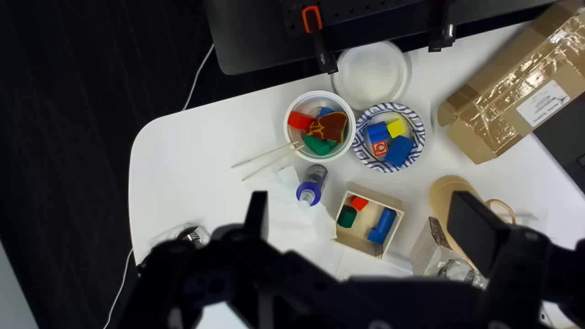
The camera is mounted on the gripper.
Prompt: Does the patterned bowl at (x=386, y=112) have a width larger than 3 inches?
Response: Yes.

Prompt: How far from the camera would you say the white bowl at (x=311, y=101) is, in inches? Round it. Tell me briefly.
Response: Roughly 29 inches from the viewpoint.

